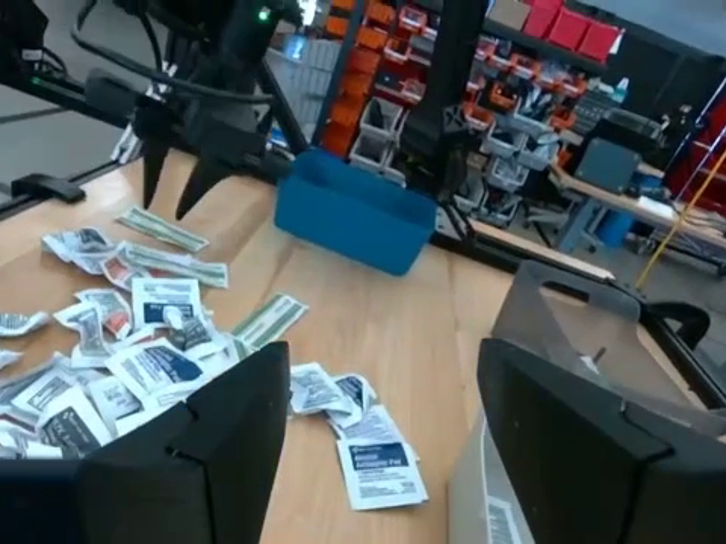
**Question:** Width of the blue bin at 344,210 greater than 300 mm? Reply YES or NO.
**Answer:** NO

